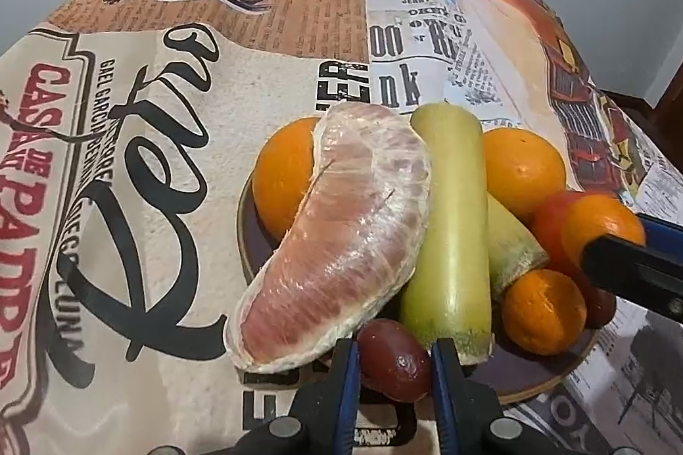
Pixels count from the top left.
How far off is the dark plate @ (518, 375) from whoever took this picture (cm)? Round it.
About 16 centimetres.
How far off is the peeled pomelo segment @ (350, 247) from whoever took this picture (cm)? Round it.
About 13 centimetres.
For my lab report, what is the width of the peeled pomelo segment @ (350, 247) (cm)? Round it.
About 4 centimetres.
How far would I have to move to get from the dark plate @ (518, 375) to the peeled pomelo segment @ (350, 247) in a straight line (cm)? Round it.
About 9 centimetres.
